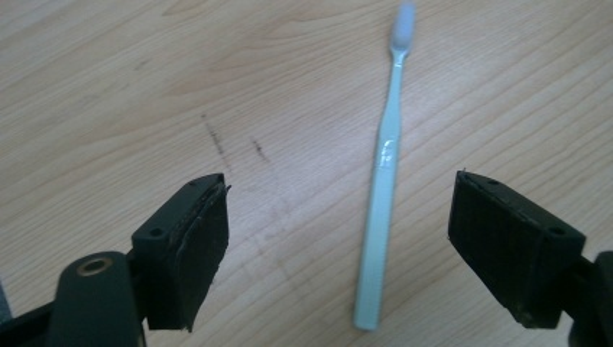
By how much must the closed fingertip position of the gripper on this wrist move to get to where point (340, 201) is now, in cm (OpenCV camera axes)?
(1.0, 0.9, 6.6)

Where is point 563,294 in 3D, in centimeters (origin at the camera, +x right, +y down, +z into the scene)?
(5.6, 2.6, 6.8)

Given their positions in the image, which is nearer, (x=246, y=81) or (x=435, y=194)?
(x=435, y=194)

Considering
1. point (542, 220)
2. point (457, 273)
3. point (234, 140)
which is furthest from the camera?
point (234, 140)

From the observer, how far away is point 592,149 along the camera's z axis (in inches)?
6.90

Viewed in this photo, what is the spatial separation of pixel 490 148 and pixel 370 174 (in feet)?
0.232

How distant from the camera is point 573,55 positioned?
18.8 centimetres

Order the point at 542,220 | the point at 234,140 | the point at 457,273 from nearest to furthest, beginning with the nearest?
the point at 542,220 → the point at 457,273 → the point at 234,140

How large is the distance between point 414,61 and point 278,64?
85 mm

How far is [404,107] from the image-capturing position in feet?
0.619

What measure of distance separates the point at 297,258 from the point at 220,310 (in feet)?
0.167

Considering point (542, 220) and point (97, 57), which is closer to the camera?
point (542, 220)

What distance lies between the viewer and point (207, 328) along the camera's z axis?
17.1cm

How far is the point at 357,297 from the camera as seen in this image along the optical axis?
0.165m

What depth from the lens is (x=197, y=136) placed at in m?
0.195

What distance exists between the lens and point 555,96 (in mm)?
183

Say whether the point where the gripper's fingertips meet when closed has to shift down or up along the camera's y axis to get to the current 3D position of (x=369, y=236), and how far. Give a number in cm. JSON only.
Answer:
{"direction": "down", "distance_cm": 2.6}

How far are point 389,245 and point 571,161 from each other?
11.3 cm

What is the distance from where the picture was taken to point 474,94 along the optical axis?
187 millimetres

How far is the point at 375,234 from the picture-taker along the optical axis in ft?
0.556

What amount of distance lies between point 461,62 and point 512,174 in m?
0.073

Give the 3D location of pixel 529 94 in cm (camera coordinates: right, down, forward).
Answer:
(13.2, -4.7, 18.5)

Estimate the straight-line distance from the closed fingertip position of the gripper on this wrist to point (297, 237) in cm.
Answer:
7.2

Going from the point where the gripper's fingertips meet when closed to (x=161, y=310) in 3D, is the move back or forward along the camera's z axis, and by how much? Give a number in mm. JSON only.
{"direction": "back", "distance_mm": 45}

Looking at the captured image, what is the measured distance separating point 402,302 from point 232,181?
117 millimetres

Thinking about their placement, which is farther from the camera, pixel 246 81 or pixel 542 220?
pixel 246 81

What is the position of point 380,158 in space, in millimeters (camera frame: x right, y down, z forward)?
(42, -9, 179)
